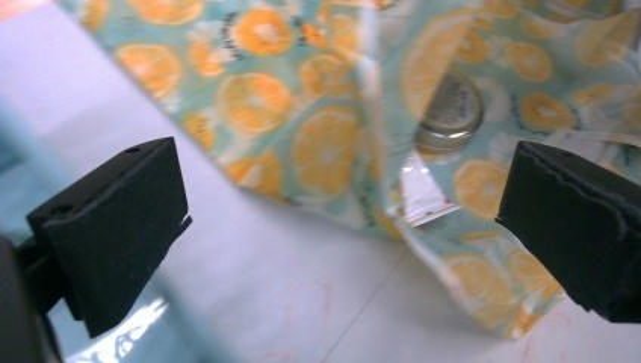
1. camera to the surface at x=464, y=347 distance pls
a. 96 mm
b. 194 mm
b
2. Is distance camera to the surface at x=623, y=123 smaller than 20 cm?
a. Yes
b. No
b
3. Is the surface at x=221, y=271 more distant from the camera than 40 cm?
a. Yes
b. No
b
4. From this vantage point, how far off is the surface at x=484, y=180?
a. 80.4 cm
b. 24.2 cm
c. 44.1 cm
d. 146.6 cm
b
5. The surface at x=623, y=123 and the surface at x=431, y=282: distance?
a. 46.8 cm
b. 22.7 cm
b
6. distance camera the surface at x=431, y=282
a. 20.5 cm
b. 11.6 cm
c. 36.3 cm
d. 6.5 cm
a
